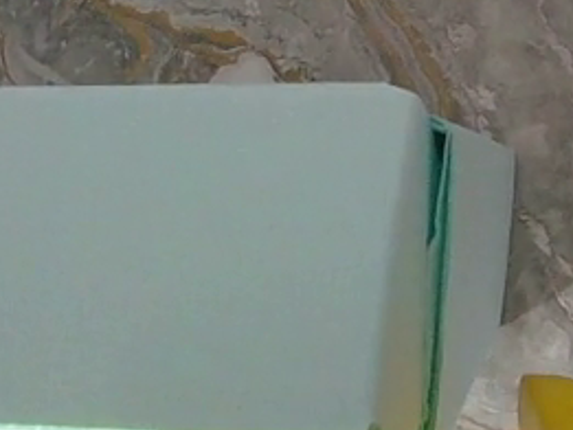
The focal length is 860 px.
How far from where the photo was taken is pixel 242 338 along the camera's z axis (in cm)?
8.8

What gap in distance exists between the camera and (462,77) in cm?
19.2

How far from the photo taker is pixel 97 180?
0.336ft

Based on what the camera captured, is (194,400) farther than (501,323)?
No

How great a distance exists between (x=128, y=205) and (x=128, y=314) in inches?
0.52

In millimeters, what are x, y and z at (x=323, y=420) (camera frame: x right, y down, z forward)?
(4, 19, 82)

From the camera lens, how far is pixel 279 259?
91mm

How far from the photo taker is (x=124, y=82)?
21.9 centimetres

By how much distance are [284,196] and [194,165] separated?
0.039ft

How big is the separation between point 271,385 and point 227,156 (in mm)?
27

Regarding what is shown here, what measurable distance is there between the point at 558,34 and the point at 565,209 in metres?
0.040

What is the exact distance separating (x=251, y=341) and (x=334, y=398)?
0.034ft

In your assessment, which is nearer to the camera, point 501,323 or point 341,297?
point 341,297

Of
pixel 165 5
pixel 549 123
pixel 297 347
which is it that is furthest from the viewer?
pixel 165 5

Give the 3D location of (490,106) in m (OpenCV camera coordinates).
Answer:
(0.046, -0.024, 0.190)

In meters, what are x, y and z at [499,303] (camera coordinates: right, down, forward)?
(0.045, 0.019, 0.181)

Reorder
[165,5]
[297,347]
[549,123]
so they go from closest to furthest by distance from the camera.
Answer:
[297,347]
[549,123]
[165,5]

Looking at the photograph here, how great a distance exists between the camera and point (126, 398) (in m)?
0.089

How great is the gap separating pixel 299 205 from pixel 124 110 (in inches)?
1.06

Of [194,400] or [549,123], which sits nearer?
[194,400]

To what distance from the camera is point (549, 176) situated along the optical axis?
0.187 meters

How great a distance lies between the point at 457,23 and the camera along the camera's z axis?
191 millimetres

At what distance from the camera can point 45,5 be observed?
0.225m
